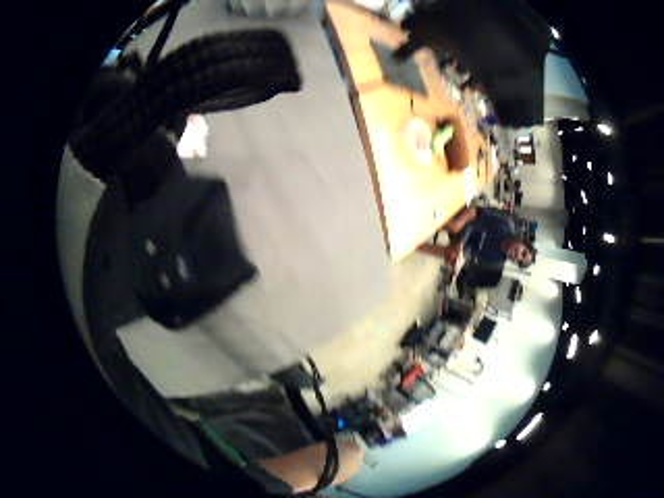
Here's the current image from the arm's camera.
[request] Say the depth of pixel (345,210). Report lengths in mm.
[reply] It's 216 millimeters away.
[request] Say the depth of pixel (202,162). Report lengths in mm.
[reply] It's 111 millimeters away.
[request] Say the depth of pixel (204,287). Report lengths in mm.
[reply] It's 127 millimeters away.
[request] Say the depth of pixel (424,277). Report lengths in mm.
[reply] It's 1492 millimeters away.
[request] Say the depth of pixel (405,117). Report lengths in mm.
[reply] It's 292 millimeters away.
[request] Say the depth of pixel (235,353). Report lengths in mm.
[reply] It's 151 millimeters away.
